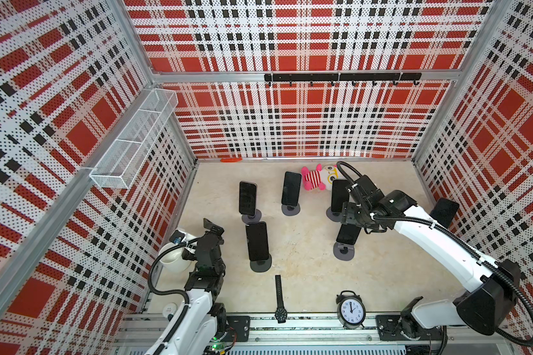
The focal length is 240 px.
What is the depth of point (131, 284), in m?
0.808
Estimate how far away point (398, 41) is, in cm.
83.1
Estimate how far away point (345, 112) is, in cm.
108.0
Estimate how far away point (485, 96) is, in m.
0.822
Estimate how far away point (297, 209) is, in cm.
103.7
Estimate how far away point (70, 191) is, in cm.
57.2
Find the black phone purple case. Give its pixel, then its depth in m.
(258, 247), 0.827 m
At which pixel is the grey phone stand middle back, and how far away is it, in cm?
(290, 210), 103.0 cm
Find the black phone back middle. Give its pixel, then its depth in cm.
(291, 193), 96.3 cm
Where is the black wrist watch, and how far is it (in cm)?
(281, 314), 77.2 cm
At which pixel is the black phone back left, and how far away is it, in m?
(248, 190), 0.905 m
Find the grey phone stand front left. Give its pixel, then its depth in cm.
(263, 265), 88.2 cm
